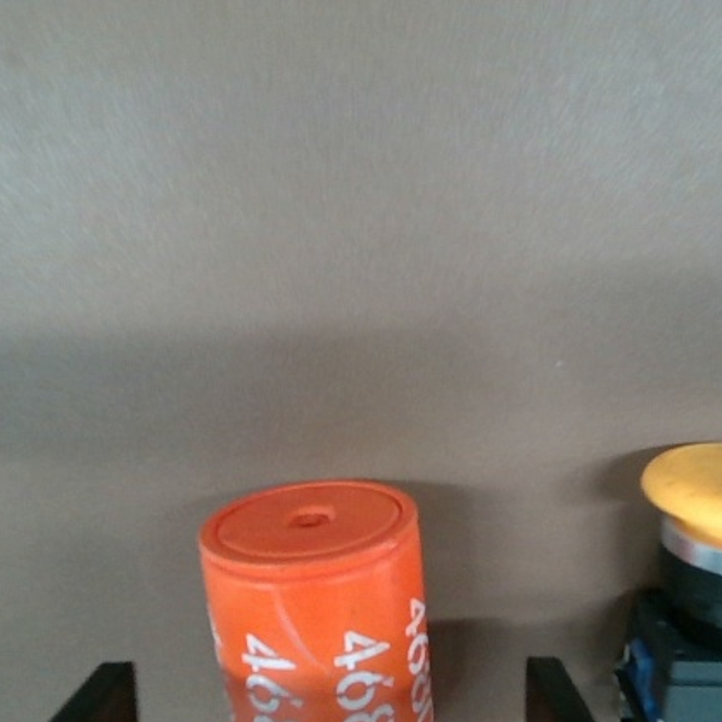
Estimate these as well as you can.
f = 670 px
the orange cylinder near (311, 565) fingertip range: 5.7 centimetres
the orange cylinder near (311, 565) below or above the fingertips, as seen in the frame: above
